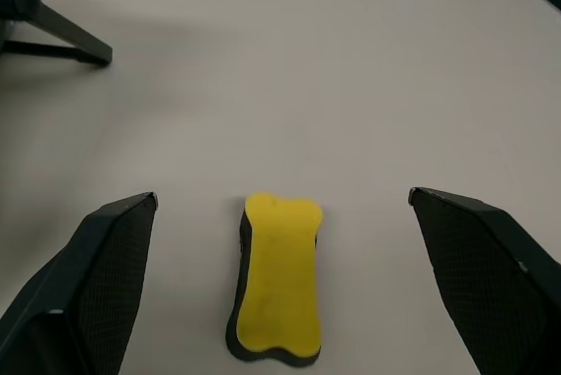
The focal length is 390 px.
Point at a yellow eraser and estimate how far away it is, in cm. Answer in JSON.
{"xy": [274, 320], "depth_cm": 15.1}
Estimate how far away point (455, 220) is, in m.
0.08
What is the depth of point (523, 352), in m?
0.06
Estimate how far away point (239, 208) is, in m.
0.20
